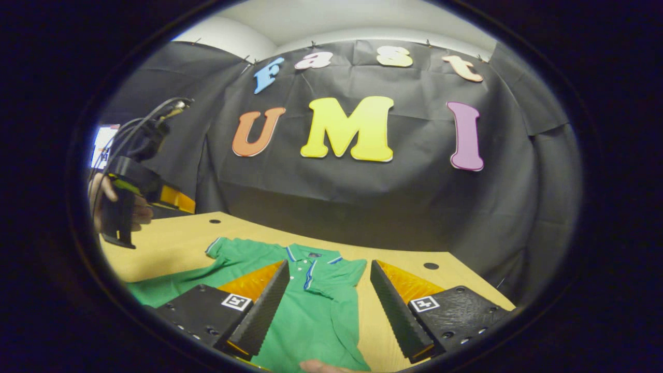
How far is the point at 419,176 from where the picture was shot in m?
0.499

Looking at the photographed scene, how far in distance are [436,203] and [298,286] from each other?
1.661 feet

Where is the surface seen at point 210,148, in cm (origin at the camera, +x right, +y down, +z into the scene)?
(-74.8, -29.6, 77.8)

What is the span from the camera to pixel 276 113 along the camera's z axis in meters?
0.719

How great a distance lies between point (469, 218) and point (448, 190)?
0.157 metres

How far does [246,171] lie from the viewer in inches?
27.65

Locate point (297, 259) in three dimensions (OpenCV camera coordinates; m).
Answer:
(-0.098, 0.214, 0.418)

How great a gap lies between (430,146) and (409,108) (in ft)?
0.660

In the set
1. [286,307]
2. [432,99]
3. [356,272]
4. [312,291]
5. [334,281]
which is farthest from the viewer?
[432,99]

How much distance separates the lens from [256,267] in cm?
33.8

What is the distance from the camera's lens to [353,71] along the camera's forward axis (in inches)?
24.53

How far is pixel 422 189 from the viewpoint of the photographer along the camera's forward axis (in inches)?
19.65

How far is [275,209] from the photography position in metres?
0.662

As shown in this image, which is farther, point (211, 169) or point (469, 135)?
point (211, 169)

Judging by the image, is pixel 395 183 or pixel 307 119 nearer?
pixel 395 183

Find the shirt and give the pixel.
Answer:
(310, 321)

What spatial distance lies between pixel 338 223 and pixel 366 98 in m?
0.589

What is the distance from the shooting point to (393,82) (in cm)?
55.8
